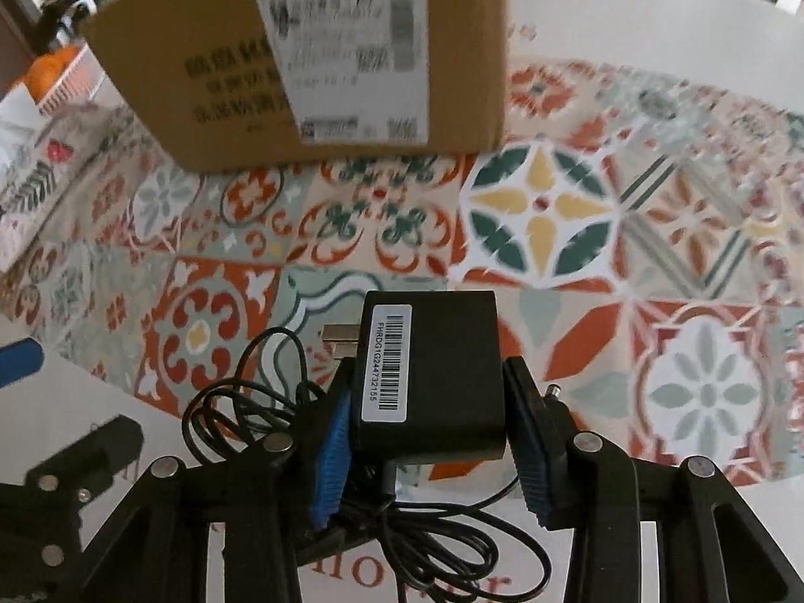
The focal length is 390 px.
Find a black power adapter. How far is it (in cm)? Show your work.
Location: (427, 390)
Edges: (354, 377), (502, 377)
Apparent span = 502 - 354 = 148 px
True span ≈ 4.0 cm
Depth = focal length · true span / apparent span = 390 · 4.0 / 148 = 10.5 cm
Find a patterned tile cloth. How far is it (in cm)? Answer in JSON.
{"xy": [718, 274], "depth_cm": 17.7}
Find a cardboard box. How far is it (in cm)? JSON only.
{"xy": [186, 47], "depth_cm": 14.8}
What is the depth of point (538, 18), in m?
0.30
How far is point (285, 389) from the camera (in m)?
0.18
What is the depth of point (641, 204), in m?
0.20
